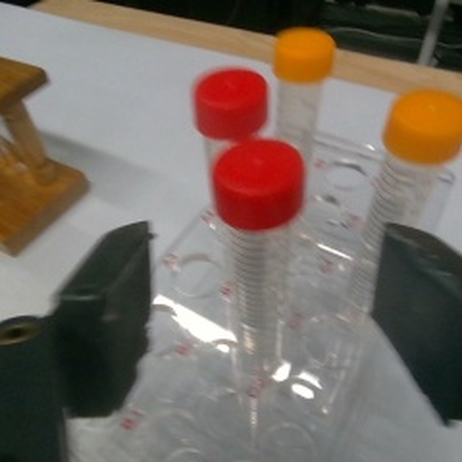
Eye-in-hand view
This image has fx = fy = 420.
how wide would u say the red cap at pixel (258, 170) is
I need it in cm. Return JSON.
Answer:
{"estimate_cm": 1.8}
What distance is the red cap at pixel (258, 170) from the camera at? I need it in cm. Return JSON.
Answer:
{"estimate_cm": 8.8}
